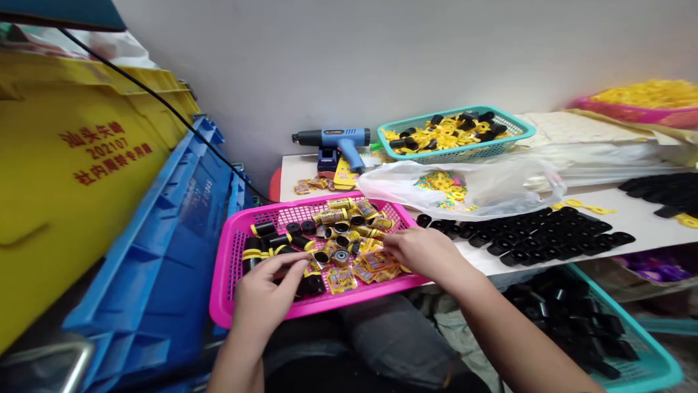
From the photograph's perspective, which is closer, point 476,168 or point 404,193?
point 404,193

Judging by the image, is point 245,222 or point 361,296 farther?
point 245,222

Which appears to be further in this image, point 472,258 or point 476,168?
point 476,168

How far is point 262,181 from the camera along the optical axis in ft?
2.564

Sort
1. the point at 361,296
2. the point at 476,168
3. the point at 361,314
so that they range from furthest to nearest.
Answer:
1. the point at 476,168
2. the point at 361,314
3. the point at 361,296

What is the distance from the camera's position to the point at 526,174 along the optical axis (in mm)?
441

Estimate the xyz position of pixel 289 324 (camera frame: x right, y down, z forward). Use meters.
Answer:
(-0.120, 0.336, 0.392)

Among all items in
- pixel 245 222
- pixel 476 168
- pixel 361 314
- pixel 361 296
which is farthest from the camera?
pixel 476 168

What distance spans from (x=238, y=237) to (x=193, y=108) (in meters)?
0.407

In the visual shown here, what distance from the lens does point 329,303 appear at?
272 mm

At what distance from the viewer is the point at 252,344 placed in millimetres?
192

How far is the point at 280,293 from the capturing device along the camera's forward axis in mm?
217

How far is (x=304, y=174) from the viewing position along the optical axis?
0.658m

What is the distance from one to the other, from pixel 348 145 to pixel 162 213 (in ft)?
1.636

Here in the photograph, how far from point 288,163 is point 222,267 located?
0.492 metres

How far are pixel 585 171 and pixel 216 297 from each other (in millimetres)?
866

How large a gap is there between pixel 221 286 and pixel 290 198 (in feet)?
1.059

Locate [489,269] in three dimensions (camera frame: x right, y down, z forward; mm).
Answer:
(280, 195, 411)

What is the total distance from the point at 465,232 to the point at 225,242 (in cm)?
48.9

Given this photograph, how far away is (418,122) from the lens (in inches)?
26.16

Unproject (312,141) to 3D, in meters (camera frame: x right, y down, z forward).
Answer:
(-0.119, -0.234, 0.661)

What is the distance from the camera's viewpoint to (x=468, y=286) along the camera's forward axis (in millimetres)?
231

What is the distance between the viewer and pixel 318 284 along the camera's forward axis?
33.9 centimetres
